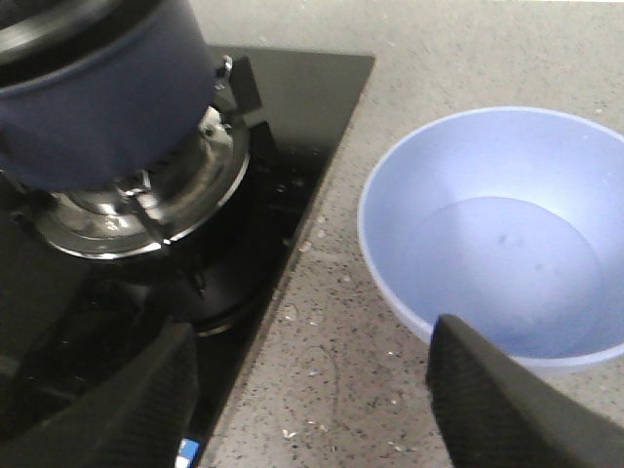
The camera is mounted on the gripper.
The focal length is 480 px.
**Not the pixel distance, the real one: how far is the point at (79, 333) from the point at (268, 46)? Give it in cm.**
~31.5 centimeters

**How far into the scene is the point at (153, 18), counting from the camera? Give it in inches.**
~9.7 inches

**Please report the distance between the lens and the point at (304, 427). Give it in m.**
~0.254 meters

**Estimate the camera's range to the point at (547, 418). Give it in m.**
~0.071 meters

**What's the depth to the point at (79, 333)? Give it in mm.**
~303 millimeters

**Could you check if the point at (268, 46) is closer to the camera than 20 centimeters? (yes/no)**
no

